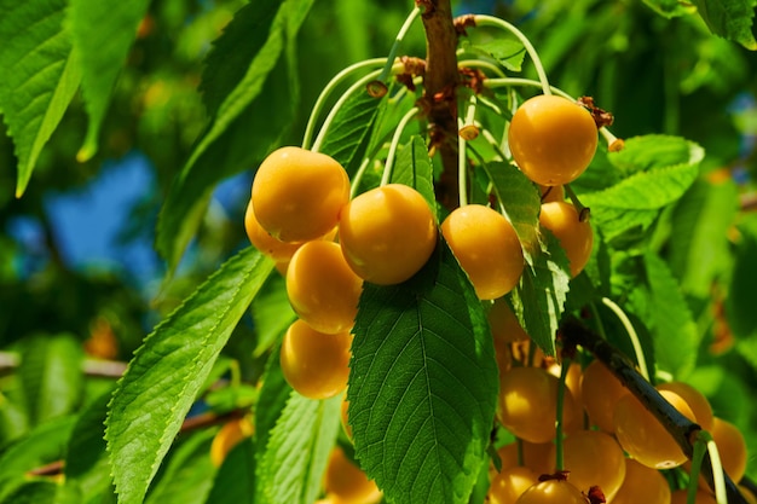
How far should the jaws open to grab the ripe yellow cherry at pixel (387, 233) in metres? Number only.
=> 0.021
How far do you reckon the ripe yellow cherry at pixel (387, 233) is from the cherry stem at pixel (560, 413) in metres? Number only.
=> 0.066
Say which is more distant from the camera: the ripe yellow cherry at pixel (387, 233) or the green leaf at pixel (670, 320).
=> green leaf
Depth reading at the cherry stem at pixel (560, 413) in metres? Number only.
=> 0.317
